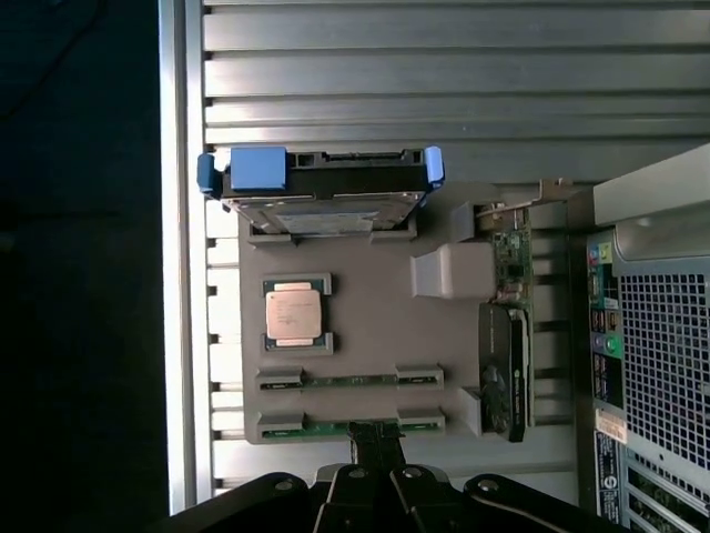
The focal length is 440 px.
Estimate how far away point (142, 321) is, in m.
1.163
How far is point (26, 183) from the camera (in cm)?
118.5
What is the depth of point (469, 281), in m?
0.225
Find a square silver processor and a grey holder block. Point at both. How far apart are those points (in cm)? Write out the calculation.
Square silver processor: pixel (294, 313), depth: about 34.5 cm
Grey holder block: pixel (459, 271), depth: about 22.5 cm
Gap across the image: about 10.6 cm
Depth gap = 34.5 - 22.5 = 12.0 cm
Distance = sqrt(gap across the image^2 + depth gap^2) = sqrt(10.6^2 + 12.0^2) = 16.0 cm
